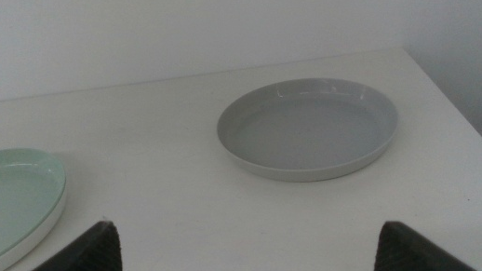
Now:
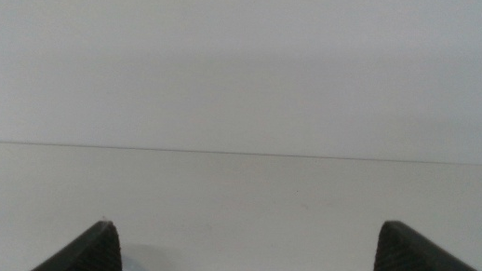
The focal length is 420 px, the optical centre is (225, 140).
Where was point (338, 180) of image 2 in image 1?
[251, 74]
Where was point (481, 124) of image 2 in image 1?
[372, 0]
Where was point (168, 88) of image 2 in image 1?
[70, 5]
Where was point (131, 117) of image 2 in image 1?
[36, 49]
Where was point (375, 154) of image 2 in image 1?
[285, 53]
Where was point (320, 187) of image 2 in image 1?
[234, 81]
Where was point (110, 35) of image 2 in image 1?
out of view
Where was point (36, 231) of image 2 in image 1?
out of view
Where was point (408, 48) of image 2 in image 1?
out of view
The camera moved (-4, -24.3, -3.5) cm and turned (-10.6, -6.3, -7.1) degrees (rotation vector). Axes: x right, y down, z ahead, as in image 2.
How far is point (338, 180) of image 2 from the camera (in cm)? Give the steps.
In image 1: (251, 74)
Lens distortion: small
With the camera's turn undone = (251, 74) rotated by (10.6, 6.3, 7.1) degrees = (314, -3)
Shift in y = -3 - 180 = -183 px
Pixels from centre = -3 - 140 = -143 px
Depth = (focal length × move down - pixels from centre × move ahead) / shift = (420 × (-24.3) - (-143) × (-3.5)) / (-183) = (-10206 - 500.5) / (-183) = -10706.5 / (-183) = 58.5 cm
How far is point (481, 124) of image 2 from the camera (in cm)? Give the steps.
In image 1: (372, 0)
Lens distortion: small
With the camera's turn undone = (372, 0) rotated by (10.6, 6.3, 7.1) degrees = (465, -77)
Shift in y = -77 - 124 = -201 px
Pixels from centre = -77 - 140 = -217 px
Depth = (focal length × move down - pixels from centre × move ahead) / shift = (420 × (-24.3) - (-217) × (-3.5)) / (-201) = (-10206 - 759.5) / (-201) = -10965.5 / (-201) = 54.6 cm
